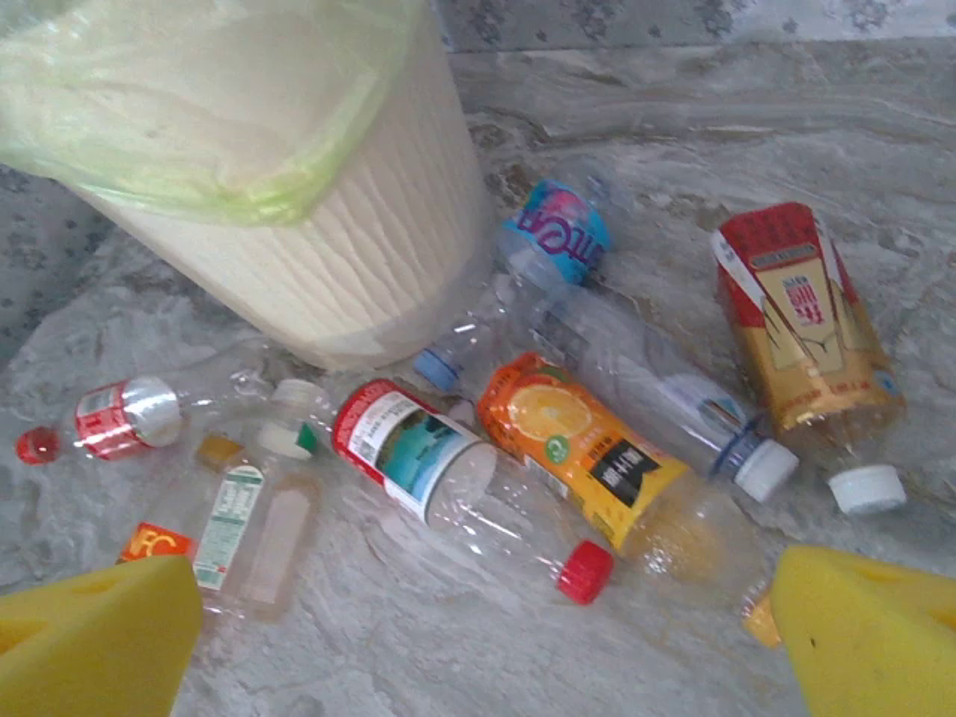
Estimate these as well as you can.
Scanning the photo from the right edge inward, does the white cap at column 871, row 489 show up earlier than the orange-label bottle at column 542, row 417?
Answer: yes
To push the white cap at column 871, row 489 toward the orange-label bottle at column 542, row 417, should I put my hand on the right or left side of the white cap at column 871, row 489, as seen from the camera?
Answer: right
